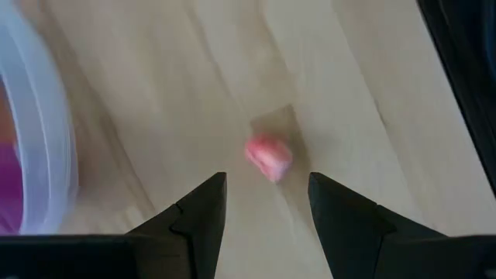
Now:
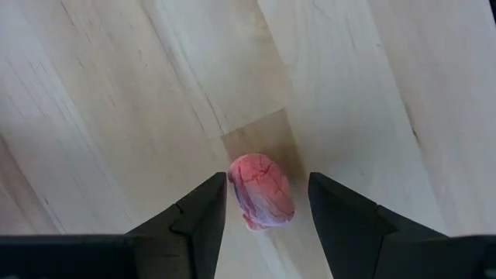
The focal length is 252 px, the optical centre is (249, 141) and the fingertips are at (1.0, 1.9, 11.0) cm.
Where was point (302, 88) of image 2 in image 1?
[303, 92]
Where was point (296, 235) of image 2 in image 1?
[299, 188]
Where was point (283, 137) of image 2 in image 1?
[291, 123]
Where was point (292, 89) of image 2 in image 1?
[296, 92]
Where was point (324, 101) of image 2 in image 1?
[318, 100]
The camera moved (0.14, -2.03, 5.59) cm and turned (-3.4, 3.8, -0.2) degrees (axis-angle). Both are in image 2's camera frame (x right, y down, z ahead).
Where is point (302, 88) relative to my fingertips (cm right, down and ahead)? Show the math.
Match in image 1: (303, 92)
Lens distortion: small
Corrected for the turn = (303, 92) rotated by (3.4, -3.8, 0.2) degrees = (287, 77)
Disparity in x = 287 − 302 = -15 px
Pixels from centre = 287 − 249 = 38 px
Depth = (focal length × move right − pixels from centre × move ahead) / disparity = (252 × 0.14 − 38 × 5.59) / (-15) = (35.28 − 212.42) / (-15) = -177.14 / (-15) = 11.8 cm
Right of the camera = (x − centre x) × depth / focal length = (302 − 249) × 11.8 / 252 = 2.5 cm
Down from the camera = (y − centre y) × depth / focal length = (88 − 141) × 11.8 / 252 = -2.5 cm
Offset = (right, down, depth) − fingertips = (2.5, -2.5, 11.8) − (1.0, 1.9, 11.0) = (1.5, -4.4, 0.8) cm
Between the fingers? no
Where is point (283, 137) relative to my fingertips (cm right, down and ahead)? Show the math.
Match in image 1: (291, 123)
Lens distortion: small
Corrected for the turn = (291, 123) rotated by (3.4, -3.8, 0.2) degrees = (274, 108)
Disparity in y = 108 − 137 = -29 px
Pixels from centre = 108 − 141 = -33 px
Depth = (focal length × move down − pixels from centre × move ahead) / disparity = (252 × (-2.03) − (-33) × 5.59) / (-29) = (-511.56 − (-184.47)) / (-29) = -327.09 / (-29) = 11.3 cm
Right of the camera = (x − centre x) × depth / focal length = (283 − 249) × 11.3 / 252 = 1.5 cm
Down from the camera = (y − centre y) × depth / focal length = (137 − 141) × 11.3 / 252 = -0.2 cm
Offset = (right, down, depth) − fingertips = (1.5, -0.2, 11.3) − (1.0, 1.9, 11.0) = (0.5, -2.1, 0.3) cm
Between the fingers? no
